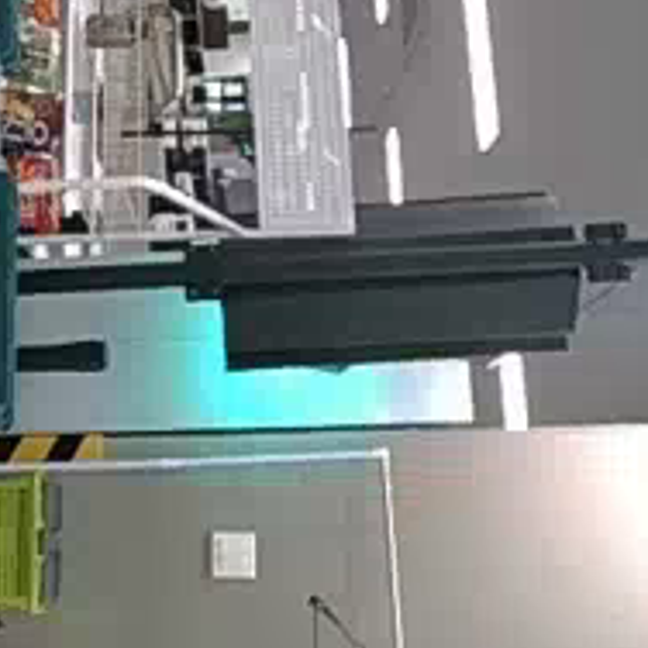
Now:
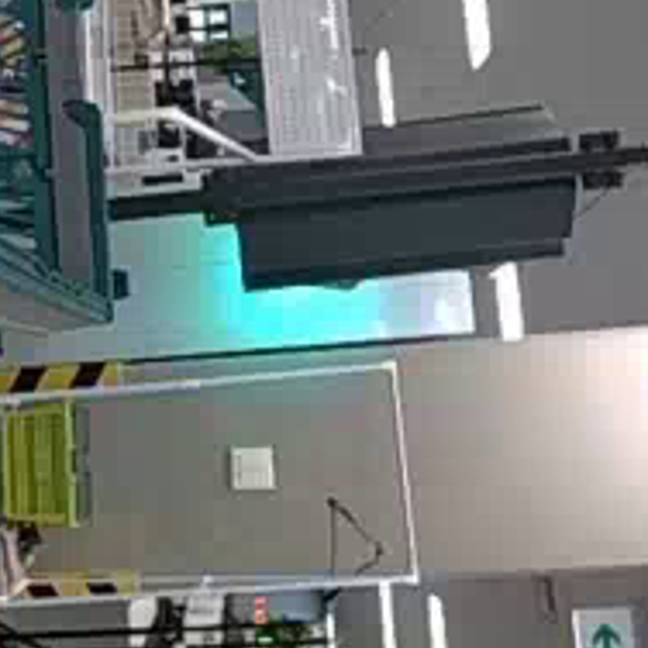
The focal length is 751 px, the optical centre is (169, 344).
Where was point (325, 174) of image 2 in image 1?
[314, 252]
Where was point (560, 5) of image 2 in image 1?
[566, 93]
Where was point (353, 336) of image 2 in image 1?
[346, 419]
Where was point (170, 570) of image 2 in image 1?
out of view
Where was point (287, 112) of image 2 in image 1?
[279, 187]
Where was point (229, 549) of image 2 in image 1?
[204, 645]
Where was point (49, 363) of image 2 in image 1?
[29, 432]
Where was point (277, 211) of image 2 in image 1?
[263, 289]
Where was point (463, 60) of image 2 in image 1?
[470, 142]
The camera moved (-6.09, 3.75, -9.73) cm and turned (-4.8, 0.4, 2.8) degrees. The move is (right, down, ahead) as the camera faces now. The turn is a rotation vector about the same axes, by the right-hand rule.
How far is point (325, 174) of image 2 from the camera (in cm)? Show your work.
In image 1: (314, 252)
Lens distortion: small
Without the rotation = (314, 252) rotated by (4.8, -0.4, -2.8) degrees = (304, 181)
Parallax in x = 304 - 325 = -21 px
Pixels from centre = 304 - 169 = 135 px
Depth = (focal length * move right - pixels from centre * move ahead) / parallax = (751 * (-6.09) - 135 * (-9.73)) / (-21) = (-4573.59 - (-1313.55)) / (-21) = -3260.04 / (-21) = 155.2 cm
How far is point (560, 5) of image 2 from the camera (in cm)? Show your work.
In image 1: (566, 93)
Lens distortion: small
Without the rotation = (566, 93) rotated by (4.8, -0.4, -2.8) degrees = (558, 2)
Parallax in y = 2 - 5 = -3 px, too small to triangulate
Estimated depth ≈ 335.6 cm
